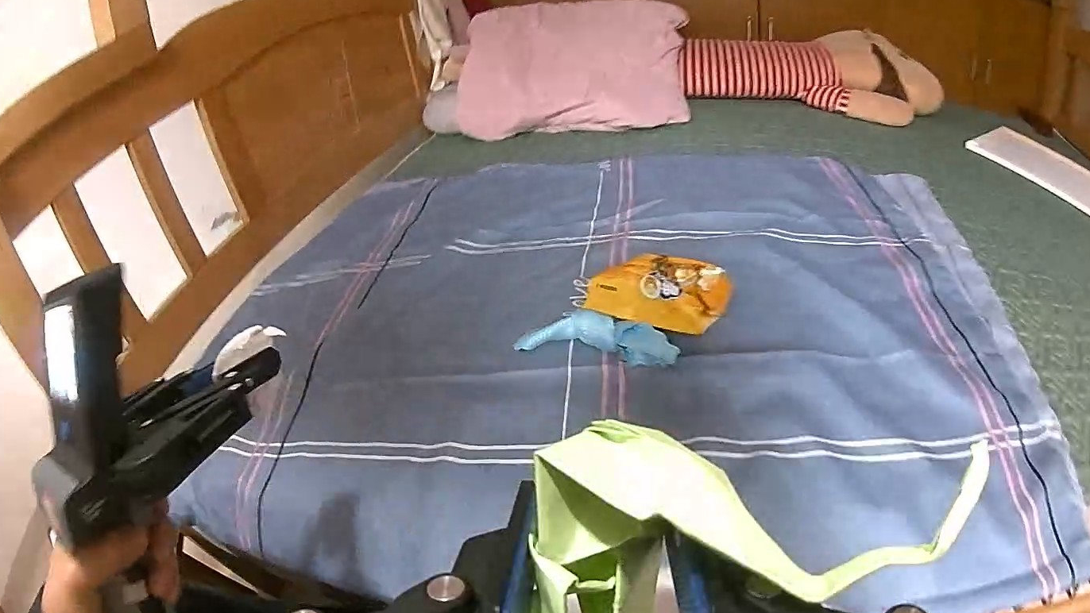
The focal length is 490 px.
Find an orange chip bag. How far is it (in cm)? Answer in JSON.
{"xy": [682, 294], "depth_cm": 39.3}
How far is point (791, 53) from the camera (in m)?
0.927
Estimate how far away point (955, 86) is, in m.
1.076
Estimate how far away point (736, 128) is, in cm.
84.1
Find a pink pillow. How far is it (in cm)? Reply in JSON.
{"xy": [594, 66], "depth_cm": 87.5}
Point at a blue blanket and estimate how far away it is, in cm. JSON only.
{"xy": [863, 352], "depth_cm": 40.5}
